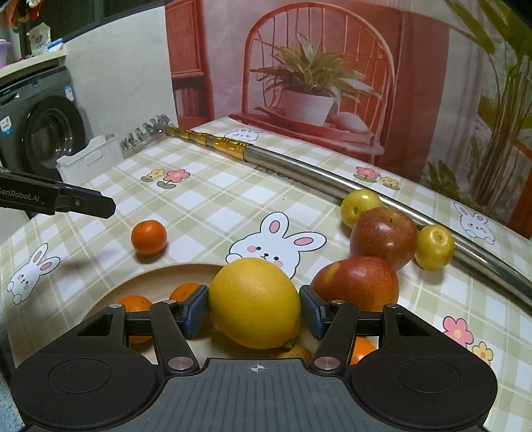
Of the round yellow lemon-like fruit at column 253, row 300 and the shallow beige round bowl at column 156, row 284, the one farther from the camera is the shallow beige round bowl.
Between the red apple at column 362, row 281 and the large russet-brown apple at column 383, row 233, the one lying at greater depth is the large russet-brown apple.
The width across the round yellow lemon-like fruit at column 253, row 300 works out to 5 cm.
